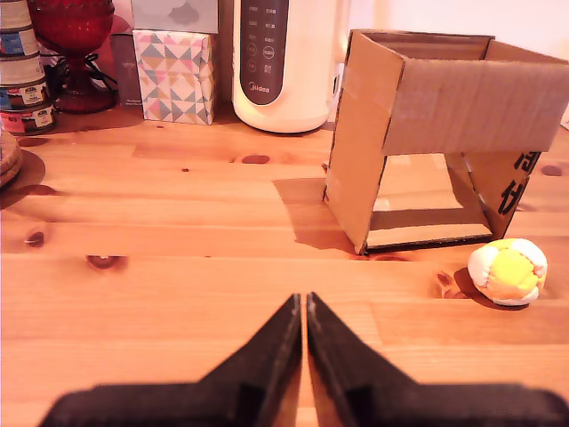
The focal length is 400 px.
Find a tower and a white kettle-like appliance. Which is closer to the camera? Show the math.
Tower: pixel (444, 116), depth ~ 30.3 cm
White kettle-like appliance: pixel (284, 62), depth ~ 51.6 cm
Compare the depths: 30.3 < 51.6
Closer to the camera: tower
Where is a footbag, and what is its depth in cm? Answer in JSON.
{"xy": [507, 271], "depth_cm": 31.5}
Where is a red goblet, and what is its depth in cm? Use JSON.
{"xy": [74, 36], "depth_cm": 51.8}
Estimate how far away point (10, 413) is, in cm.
22.9
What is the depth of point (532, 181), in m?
0.525
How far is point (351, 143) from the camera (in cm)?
36.2
